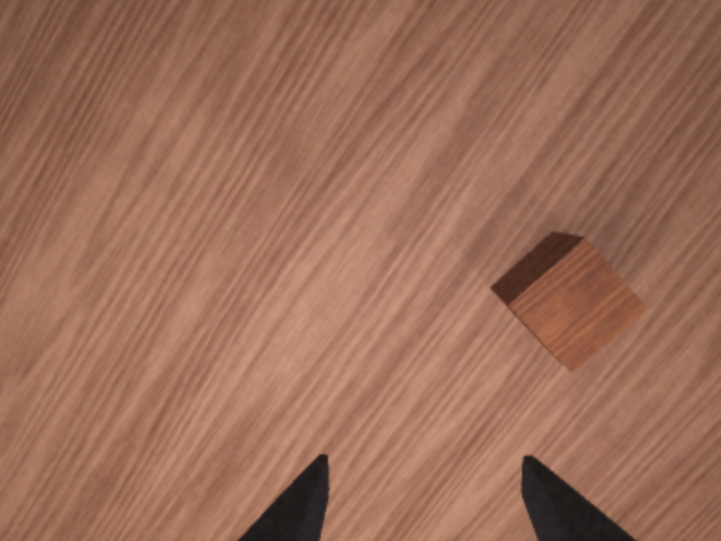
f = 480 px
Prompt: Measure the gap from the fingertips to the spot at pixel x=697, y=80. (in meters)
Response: ~0.263 m.

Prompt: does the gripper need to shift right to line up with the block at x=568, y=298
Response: Yes.

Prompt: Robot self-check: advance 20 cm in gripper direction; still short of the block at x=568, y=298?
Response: No.

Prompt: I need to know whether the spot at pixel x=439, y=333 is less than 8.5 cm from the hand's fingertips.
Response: No.

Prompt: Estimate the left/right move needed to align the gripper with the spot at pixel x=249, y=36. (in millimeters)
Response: Left: 92 mm.

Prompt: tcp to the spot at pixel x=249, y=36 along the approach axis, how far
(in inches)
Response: ~5.8 in.

